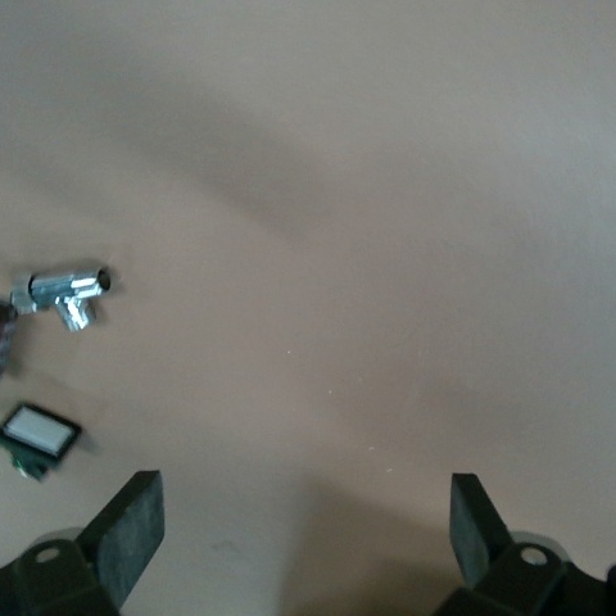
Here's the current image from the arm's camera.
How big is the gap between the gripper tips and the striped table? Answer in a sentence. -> This image doesn't seem to have a striped table in it.
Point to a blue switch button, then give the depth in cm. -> I don't see any blue switch button in this image.
Point to the shiny metal fitting. -> (64,293)
